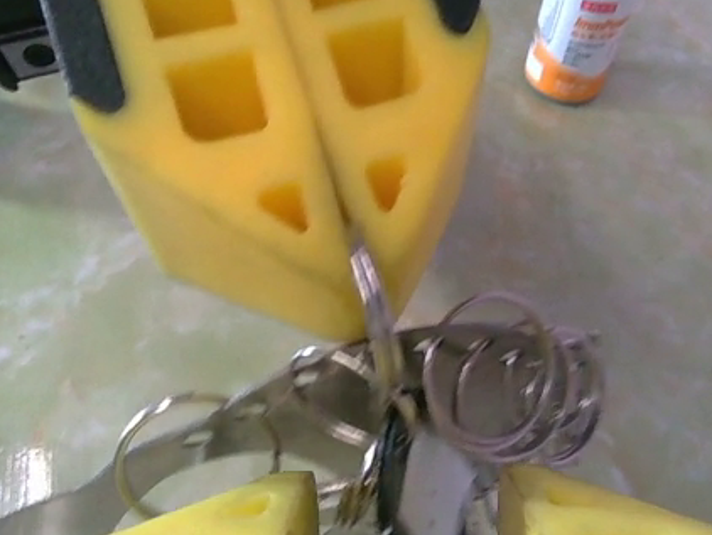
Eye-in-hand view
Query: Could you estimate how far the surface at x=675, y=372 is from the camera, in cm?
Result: 31.0 cm.
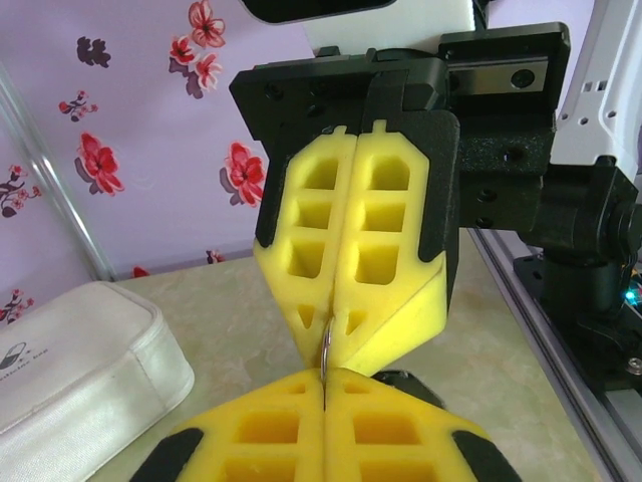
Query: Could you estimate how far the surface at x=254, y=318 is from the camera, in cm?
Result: 52.9 cm.
